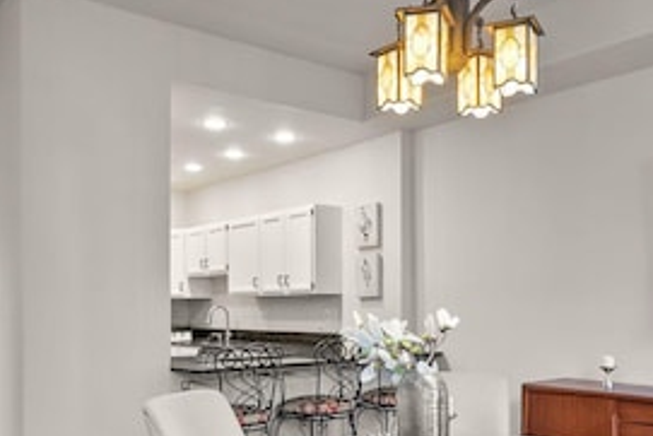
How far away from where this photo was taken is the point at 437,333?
2.47 meters

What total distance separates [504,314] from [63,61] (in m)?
3.09

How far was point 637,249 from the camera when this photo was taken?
14.1ft

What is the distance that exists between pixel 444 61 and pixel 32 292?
260 centimetres

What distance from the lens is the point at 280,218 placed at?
21.9 ft

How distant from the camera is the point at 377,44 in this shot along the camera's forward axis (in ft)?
16.3

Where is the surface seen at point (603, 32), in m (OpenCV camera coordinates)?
(1.45, -0.95, 3.99)

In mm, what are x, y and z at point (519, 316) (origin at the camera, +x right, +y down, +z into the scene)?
(1284, 661, 4905)

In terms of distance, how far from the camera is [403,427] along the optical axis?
8.20ft

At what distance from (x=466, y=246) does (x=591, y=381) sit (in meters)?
1.40

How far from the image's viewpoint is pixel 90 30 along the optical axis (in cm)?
434

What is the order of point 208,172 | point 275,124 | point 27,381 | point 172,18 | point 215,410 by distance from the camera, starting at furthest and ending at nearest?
1. point 208,172
2. point 275,124
3. point 172,18
4. point 27,381
5. point 215,410

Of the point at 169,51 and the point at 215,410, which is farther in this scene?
the point at 169,51

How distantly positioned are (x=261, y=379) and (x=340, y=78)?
2223 mm

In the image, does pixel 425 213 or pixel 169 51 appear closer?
pixel 169 51

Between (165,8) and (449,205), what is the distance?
2354 millimetres

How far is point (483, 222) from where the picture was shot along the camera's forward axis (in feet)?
17.2

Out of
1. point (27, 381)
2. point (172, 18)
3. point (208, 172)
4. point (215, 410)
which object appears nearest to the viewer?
point (215, 410)

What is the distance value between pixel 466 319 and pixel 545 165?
1222 mm

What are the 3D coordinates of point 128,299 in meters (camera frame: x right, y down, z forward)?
(-1.11, 0.47, 4.29)

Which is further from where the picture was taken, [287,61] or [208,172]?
[208,172]

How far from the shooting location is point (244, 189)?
7782mm

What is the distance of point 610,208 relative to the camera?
446 cm
